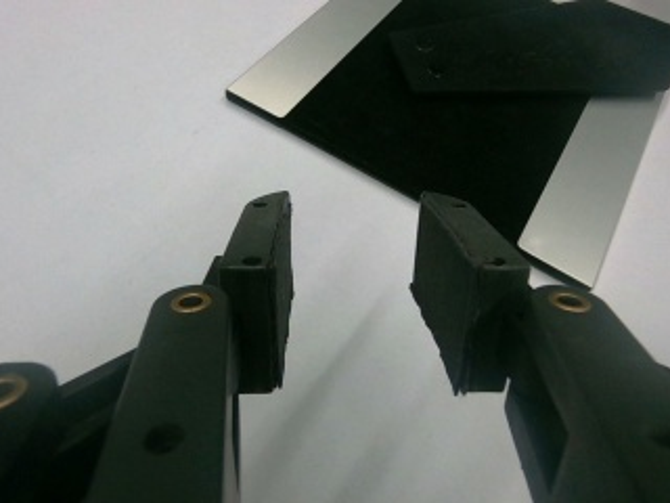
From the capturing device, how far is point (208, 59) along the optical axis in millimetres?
203

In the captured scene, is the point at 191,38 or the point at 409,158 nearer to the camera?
the point at 409,158

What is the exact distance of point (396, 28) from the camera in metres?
0.225

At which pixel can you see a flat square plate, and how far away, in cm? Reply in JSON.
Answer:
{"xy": [467, 116], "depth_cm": 19.8}

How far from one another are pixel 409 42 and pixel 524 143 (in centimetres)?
7.3

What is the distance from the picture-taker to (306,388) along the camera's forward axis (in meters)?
0.134

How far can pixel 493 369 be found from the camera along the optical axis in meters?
0.087

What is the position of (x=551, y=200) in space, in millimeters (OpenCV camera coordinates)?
(85, -20, 180)

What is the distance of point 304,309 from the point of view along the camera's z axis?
0.147 m

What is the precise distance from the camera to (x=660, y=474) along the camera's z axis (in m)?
0.048

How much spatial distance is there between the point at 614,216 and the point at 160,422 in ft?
0.605

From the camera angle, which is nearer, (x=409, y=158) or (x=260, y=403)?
(x=260, y=403)

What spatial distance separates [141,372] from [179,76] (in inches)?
6.69

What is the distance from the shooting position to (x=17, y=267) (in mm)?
144

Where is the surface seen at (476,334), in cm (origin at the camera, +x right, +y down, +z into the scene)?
(2.6, 1.5, 8.5)

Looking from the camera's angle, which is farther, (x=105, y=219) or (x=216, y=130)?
(x=216, y=130)

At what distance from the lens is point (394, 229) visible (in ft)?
0.546

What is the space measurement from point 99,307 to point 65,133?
79 mm
